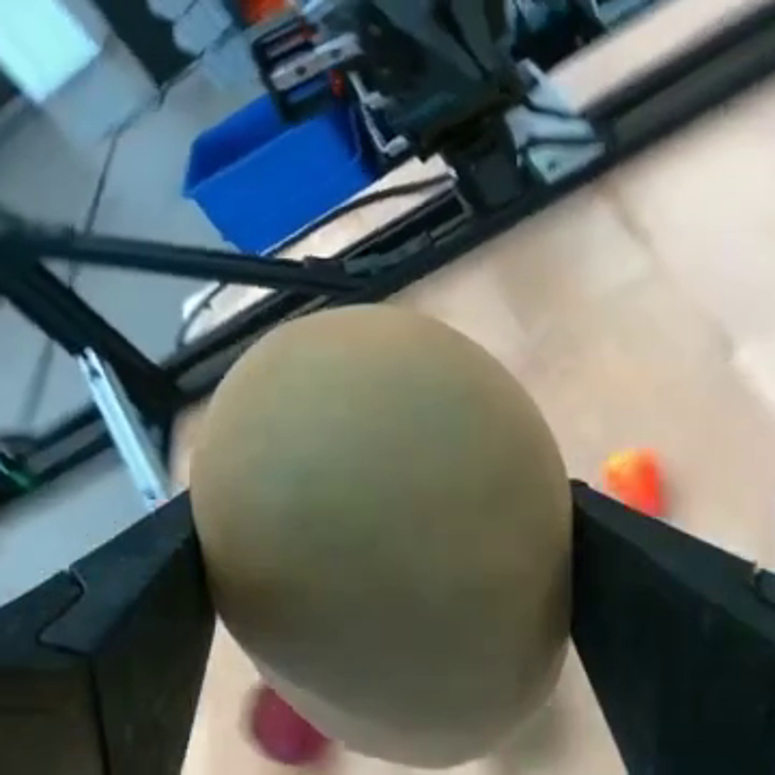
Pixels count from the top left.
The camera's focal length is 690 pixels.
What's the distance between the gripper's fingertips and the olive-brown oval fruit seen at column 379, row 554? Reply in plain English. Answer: From the fingertips, the distance to the olive-brown oval fruit seen at column 379, row 554 comes to 1 in.
